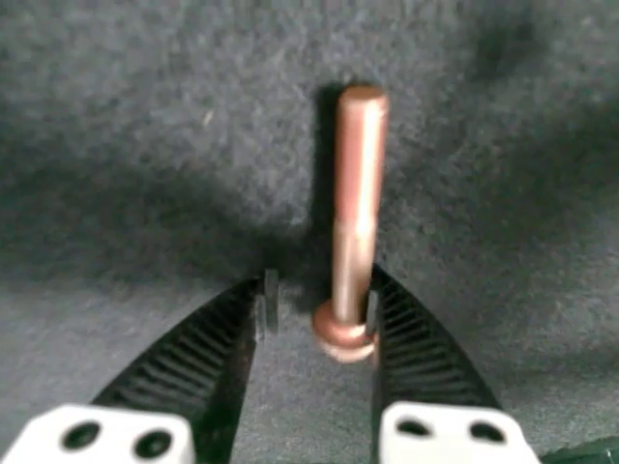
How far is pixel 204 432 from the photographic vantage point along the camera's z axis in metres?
0.080

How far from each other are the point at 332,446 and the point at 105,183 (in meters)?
0.169

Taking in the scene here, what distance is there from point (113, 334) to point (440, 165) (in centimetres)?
10.9

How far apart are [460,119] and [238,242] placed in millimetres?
61

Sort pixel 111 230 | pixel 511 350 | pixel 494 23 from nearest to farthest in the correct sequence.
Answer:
pixel 494 23, pixel 111 230, pixel 511 350

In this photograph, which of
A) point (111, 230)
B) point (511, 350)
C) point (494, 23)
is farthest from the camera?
point (511, 350)

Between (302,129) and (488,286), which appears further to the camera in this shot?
(488,286)

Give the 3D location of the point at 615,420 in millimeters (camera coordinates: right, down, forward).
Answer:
(144, 89, 199)

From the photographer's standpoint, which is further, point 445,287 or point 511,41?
point 445,287

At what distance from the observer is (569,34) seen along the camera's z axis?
3.20 inches

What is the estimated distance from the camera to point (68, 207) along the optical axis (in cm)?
10.5

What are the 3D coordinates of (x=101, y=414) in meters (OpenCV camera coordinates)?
(-0.034, 0.032, 0.075)

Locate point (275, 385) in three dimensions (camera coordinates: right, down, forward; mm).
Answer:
(-10, 60, 167)

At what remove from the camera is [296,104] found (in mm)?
90

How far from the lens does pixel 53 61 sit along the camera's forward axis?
82 mm

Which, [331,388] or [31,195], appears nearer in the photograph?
[31,195]

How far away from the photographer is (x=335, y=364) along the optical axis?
6.28 inches

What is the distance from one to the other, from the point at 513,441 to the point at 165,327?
0.332 feet

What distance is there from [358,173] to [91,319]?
0.305 feet

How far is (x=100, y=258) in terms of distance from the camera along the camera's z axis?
0.383 ft

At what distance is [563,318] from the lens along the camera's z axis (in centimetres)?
14.3

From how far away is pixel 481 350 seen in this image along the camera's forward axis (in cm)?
15.6
